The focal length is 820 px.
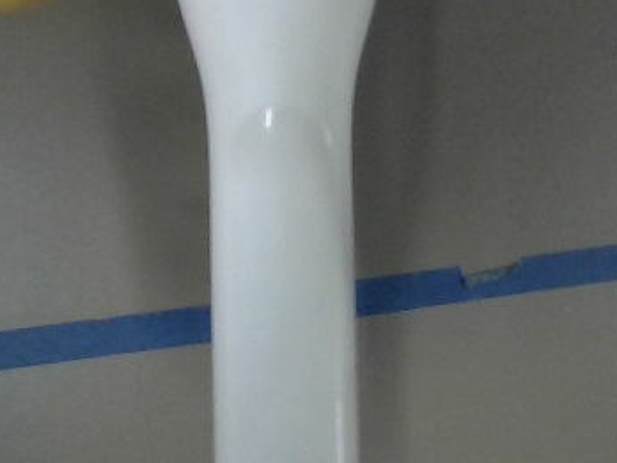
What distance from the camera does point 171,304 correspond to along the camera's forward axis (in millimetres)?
200

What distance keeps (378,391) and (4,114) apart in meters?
0.117

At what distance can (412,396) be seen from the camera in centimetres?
22.2

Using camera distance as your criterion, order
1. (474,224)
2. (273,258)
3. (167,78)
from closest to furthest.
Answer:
(273,258) < (167,78) < (474,224)

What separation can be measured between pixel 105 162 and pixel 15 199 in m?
0.023

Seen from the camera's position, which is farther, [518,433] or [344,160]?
[518,433]

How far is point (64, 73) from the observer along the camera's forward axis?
182mm

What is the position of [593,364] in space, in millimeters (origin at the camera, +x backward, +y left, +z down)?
(-233, -77, 36)

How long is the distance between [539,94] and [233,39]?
10.8 centimetres

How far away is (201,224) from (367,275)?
0.147 feet

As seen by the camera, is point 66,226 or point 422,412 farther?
point 422,412

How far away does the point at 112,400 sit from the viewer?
0.662 ft

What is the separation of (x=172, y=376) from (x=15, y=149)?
0.068 meters

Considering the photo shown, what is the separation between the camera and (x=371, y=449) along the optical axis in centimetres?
22.3

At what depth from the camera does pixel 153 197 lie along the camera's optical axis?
0.193 m

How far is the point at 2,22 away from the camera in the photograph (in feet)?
0.578

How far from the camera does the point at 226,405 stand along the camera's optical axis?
0.126 meters

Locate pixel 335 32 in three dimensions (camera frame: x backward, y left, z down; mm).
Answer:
(-128, -4, -30)

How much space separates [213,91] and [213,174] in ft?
0.043

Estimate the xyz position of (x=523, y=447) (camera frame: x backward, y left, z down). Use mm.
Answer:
(-234, -60, 60)

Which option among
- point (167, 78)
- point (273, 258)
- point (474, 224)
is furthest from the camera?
point (474, 224)

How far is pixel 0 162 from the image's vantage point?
183mm

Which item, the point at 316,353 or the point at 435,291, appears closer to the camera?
the point at 316,353
